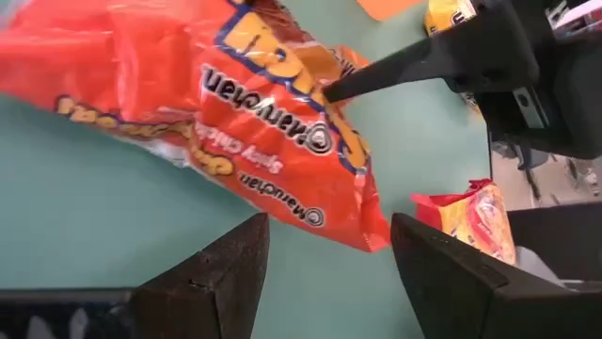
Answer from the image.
[INFO] fingertip-to-packet at (371, 239) lateral offset: 1.5 cm to the right.
[INFO] EE-frame vertical error the packet at (371, 239): 0.8 cm down.
